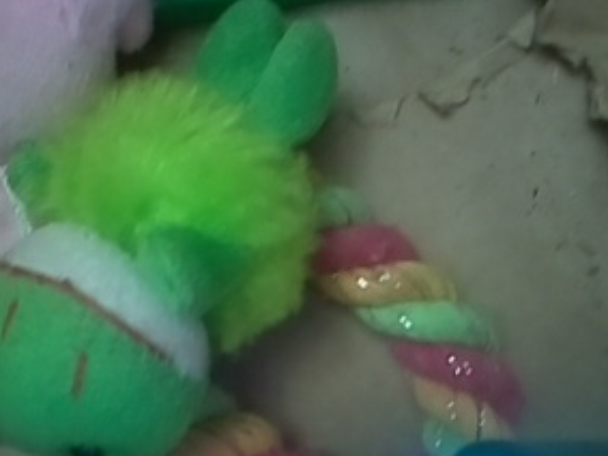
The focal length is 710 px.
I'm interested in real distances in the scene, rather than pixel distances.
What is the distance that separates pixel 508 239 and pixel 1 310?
99mm

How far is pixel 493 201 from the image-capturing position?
5.77 inches

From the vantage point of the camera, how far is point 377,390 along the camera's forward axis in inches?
5.50

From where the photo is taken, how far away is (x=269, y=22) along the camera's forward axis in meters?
0.109

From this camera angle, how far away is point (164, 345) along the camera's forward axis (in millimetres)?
87

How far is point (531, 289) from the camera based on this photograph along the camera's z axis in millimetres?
146

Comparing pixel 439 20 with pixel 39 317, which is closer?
pixel 39 317

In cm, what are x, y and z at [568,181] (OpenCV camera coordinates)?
(5.0, -0.9, 14.8)

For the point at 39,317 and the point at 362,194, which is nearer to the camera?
the point at 39,317

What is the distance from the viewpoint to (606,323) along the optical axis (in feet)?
0.480

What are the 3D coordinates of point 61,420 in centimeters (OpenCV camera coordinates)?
(-2.9, 2.4, 8.3)

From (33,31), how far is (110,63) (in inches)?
0.57

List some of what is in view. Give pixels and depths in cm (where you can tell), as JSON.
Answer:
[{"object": "green animal", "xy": [134, 274], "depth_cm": 8.8}, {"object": "multicoloured rope toy", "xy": [456, 371]}]

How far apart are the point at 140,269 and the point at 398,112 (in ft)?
0.242

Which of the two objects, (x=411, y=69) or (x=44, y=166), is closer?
(x=44, y=166)

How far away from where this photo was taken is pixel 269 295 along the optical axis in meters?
0.100

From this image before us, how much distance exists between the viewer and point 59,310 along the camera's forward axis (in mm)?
82

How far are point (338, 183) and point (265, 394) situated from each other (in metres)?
0.043
